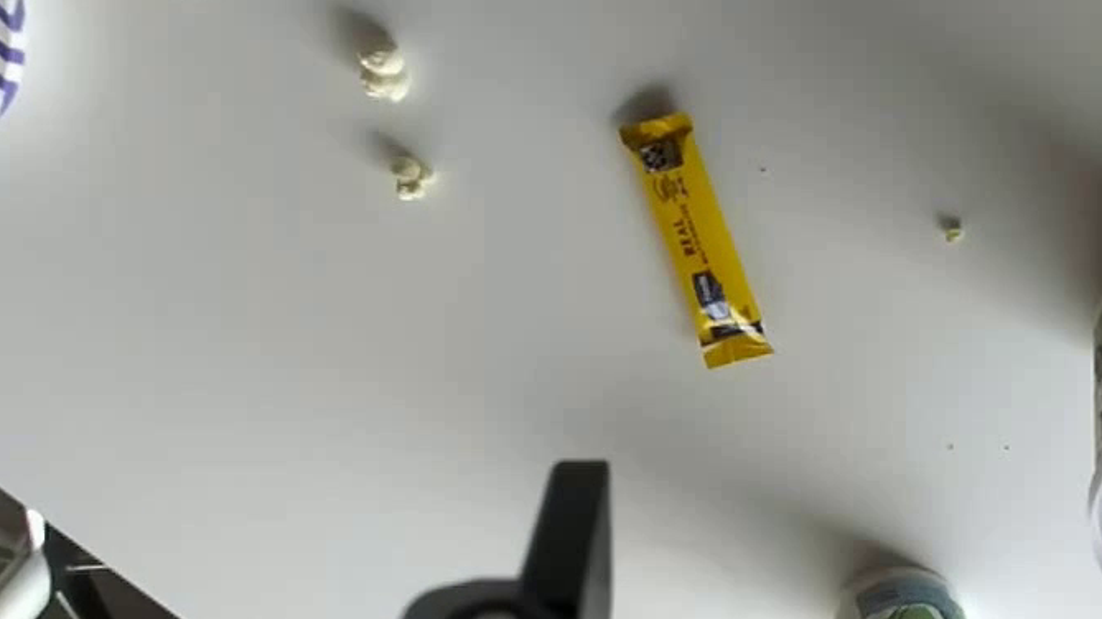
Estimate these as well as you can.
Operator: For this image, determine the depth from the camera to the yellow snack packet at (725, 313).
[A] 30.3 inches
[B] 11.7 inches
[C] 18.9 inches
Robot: [C] 18.9 inches
